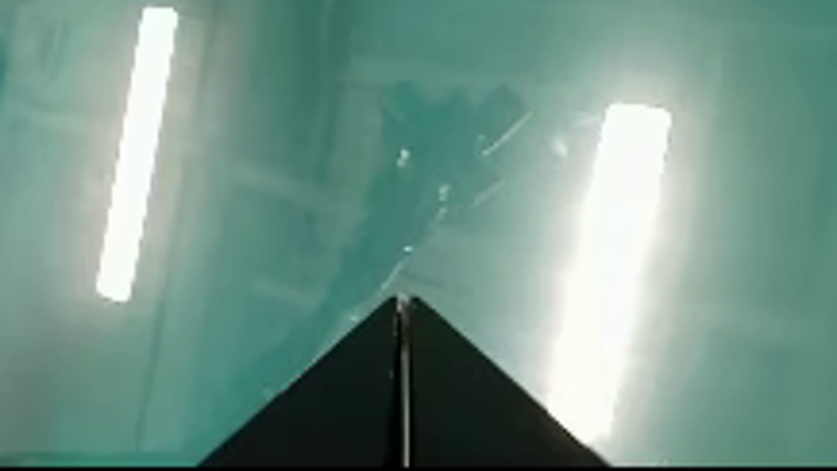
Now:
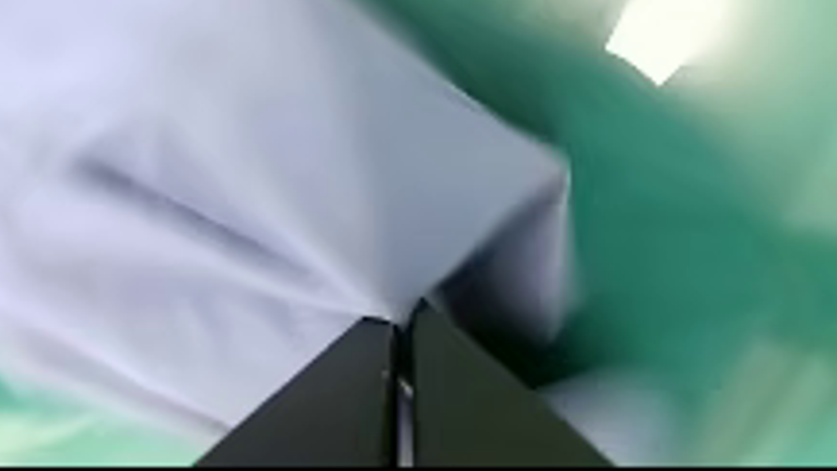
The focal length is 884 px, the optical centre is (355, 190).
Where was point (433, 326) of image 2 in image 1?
on the gripper
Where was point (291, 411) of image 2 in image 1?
on the gripper
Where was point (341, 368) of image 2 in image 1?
on the gripper
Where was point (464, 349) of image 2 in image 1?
on the gripper
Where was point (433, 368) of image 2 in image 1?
on the gripper
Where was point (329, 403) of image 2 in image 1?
on the gripper
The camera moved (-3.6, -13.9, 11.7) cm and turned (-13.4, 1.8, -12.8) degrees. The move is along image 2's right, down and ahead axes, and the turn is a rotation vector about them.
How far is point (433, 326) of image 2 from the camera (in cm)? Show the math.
Same point in image 1: it moves with the camera, so can't triangulate
Depth ≈ 14.9 cm
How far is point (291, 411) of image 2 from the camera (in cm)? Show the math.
Same point in image 1: it moves with the camera, so can't triangulate
Depth ≈ 11.8 cm
